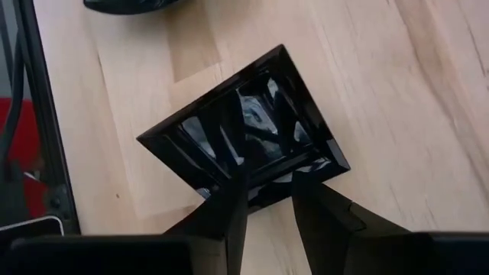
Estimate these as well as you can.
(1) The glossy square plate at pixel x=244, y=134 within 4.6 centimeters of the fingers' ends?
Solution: yes
